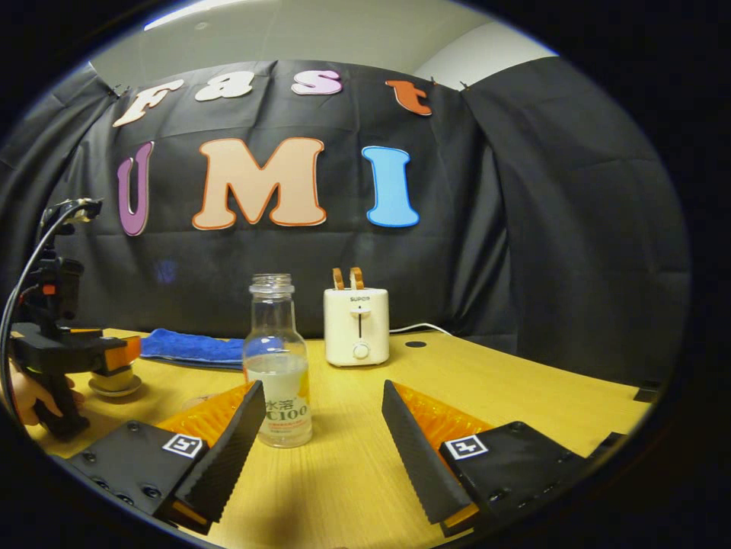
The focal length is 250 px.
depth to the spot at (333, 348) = 0.437 metres
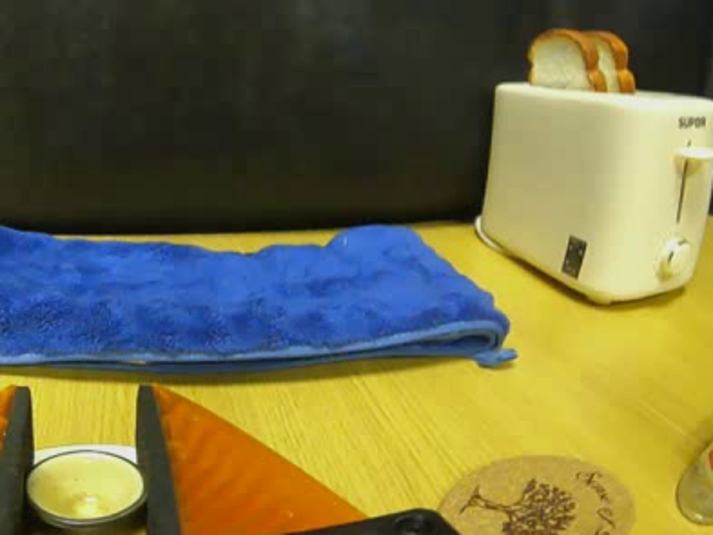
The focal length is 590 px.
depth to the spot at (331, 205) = 0.531 metres
